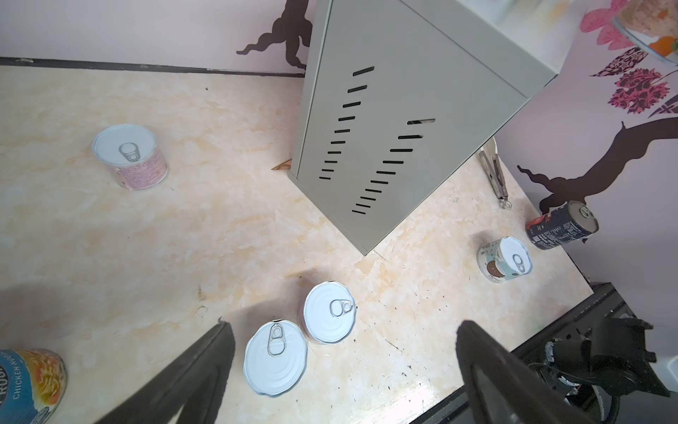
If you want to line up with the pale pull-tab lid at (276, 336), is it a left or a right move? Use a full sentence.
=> Relative to the end effector, the pale pull-tab lid at (276, 336) falls on the left.
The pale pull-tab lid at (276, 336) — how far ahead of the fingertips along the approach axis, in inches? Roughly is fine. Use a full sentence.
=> For the fingertips to be even with the pale pull-tab lid at (276, 336), the arm must advance 5 inches.
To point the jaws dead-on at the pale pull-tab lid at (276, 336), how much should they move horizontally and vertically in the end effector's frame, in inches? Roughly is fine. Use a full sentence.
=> Aligning the claw with the pale pull-tab lid at (276, 336) in gripper coordinates takes 3 inches to the left and 7 inches down.
